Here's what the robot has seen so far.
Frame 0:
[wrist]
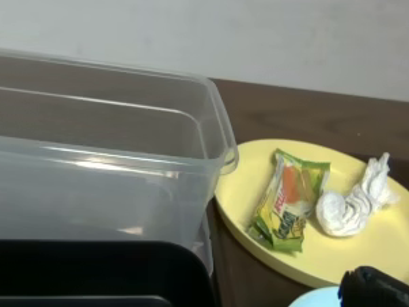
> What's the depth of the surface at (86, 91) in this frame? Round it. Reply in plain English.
Approximately 36 cm.
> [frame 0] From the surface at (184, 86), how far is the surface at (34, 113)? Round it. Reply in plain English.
13 cm or so.
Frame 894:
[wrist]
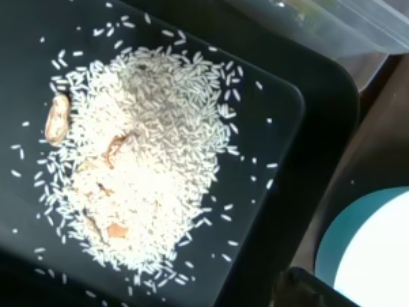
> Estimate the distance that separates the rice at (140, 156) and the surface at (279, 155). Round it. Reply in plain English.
Roughly 8 cm in a straight line.
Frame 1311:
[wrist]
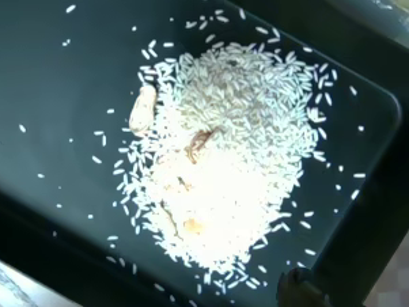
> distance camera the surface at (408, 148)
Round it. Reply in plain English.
It's 26 cm away.
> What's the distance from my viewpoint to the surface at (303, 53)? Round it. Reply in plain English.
I'd estimate 26 cm.
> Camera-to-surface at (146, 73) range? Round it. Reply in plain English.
About 25 cm from the camera.
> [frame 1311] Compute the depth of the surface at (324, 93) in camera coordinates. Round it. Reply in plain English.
Close to 26 cm.
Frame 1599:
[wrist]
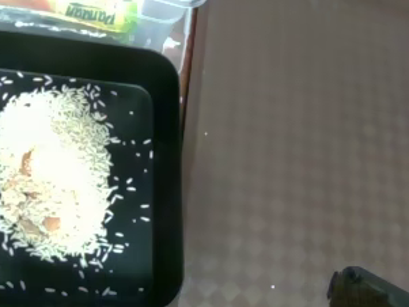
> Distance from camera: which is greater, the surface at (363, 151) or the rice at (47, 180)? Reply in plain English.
The surface at (363, 151) is further.
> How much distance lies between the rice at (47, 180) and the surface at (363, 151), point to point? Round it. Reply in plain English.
~28 cm
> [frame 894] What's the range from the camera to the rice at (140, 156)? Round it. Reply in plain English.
Approximately 24 cm.
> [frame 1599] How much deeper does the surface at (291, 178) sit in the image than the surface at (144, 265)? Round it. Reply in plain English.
The gap is 7 cm.
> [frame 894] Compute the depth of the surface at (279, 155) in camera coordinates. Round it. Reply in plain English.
Somewhere near 27 cm.
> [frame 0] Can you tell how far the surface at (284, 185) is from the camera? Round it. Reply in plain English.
Estimated at 41 cm.
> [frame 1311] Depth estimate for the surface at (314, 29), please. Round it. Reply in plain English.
24 cm.
